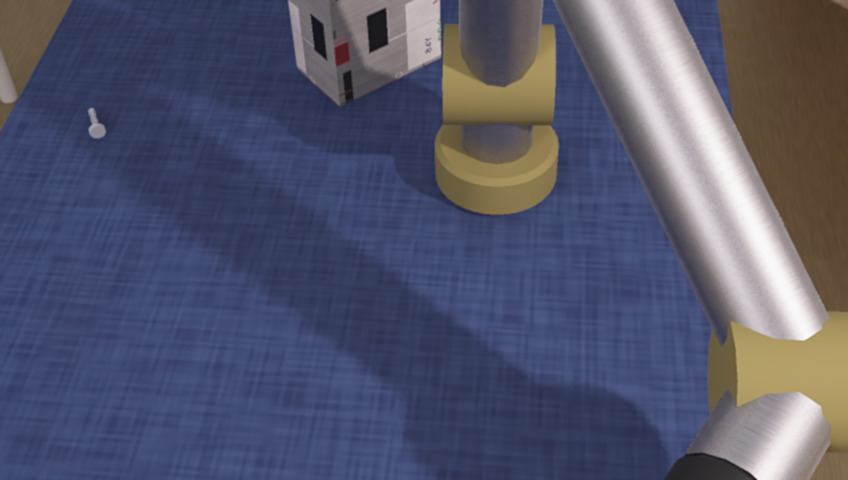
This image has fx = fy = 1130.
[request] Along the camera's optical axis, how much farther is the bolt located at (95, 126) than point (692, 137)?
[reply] 34.2 cm
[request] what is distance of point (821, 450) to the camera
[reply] 50.8 cm
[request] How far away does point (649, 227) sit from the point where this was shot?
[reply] 78.7 cm
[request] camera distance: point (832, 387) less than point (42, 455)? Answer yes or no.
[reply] Yes
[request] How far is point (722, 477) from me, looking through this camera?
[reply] 48.1 cm
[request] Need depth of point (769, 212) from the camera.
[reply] 52.3 cm
